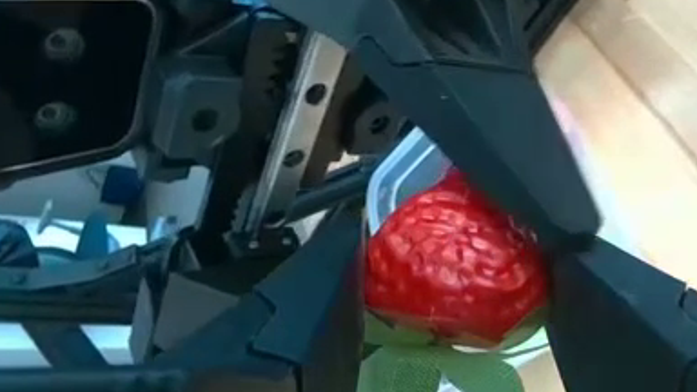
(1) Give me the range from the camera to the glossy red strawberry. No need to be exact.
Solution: 0.09 m
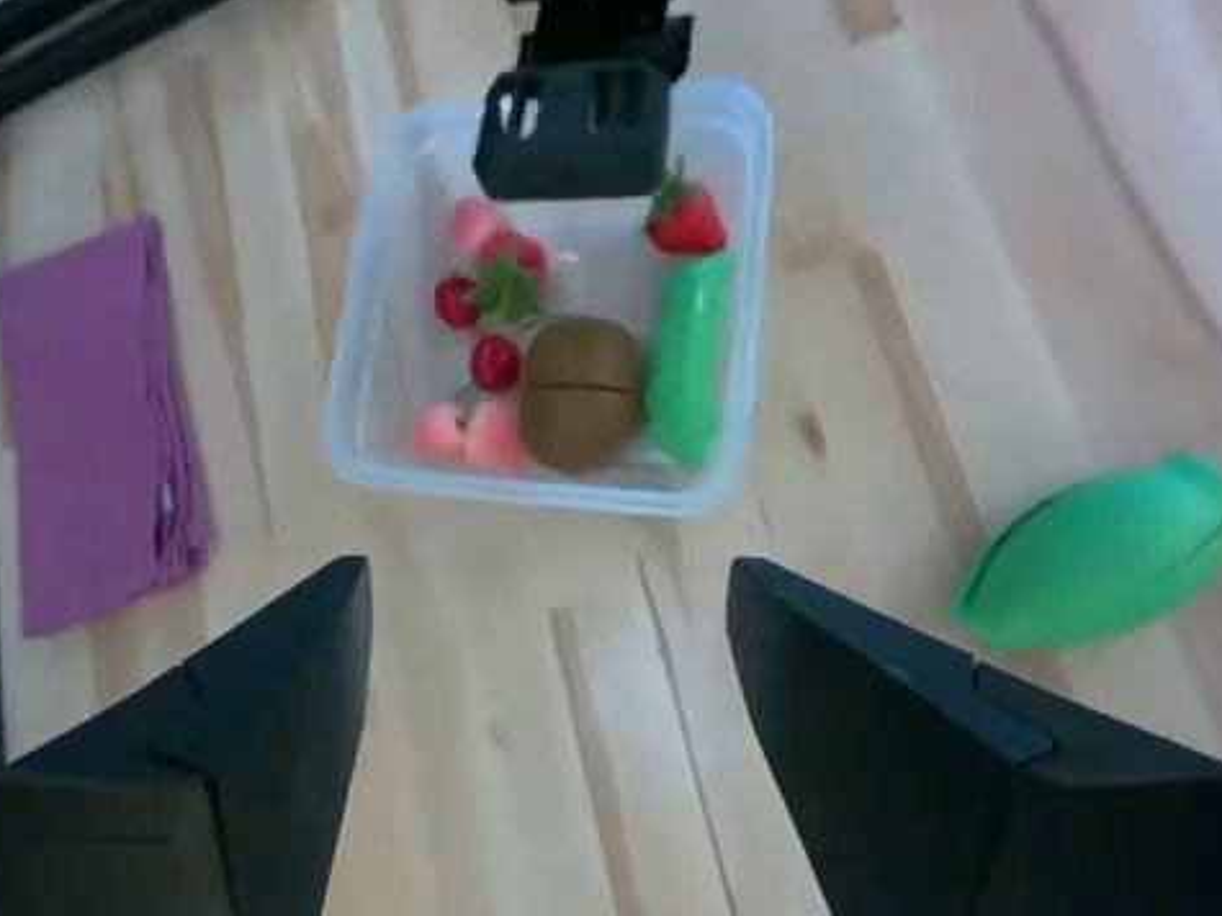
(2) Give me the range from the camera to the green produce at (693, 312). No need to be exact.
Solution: 0.34 m
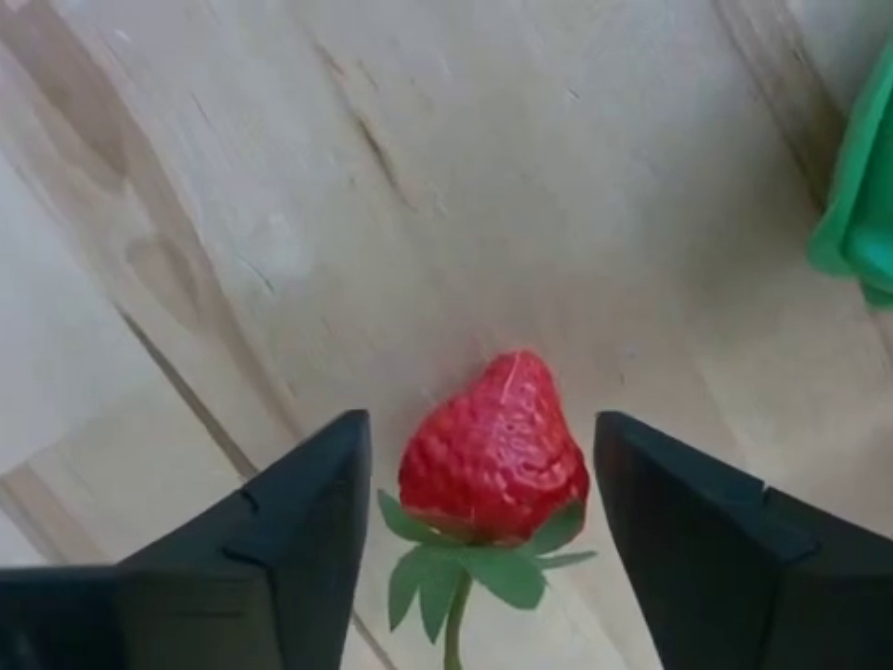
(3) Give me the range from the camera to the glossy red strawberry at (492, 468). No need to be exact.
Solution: 0.09 m
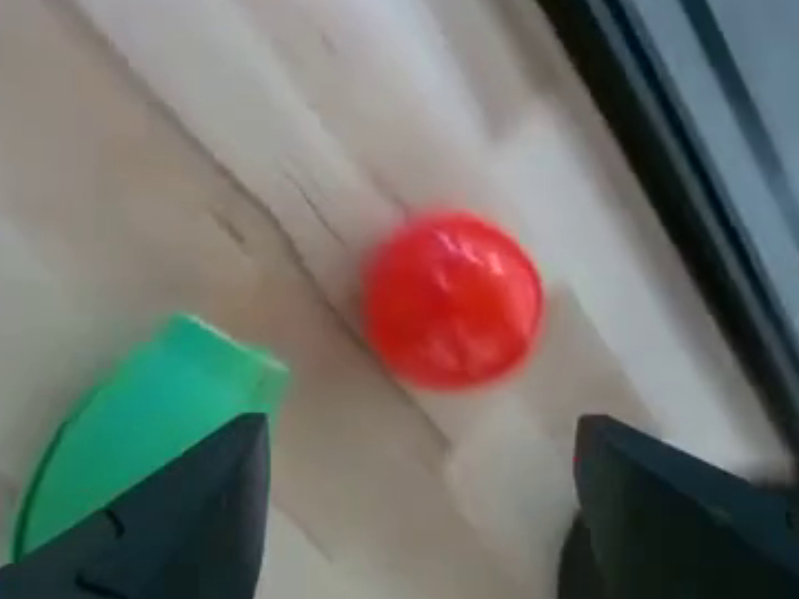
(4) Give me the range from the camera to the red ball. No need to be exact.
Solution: 0.20 m
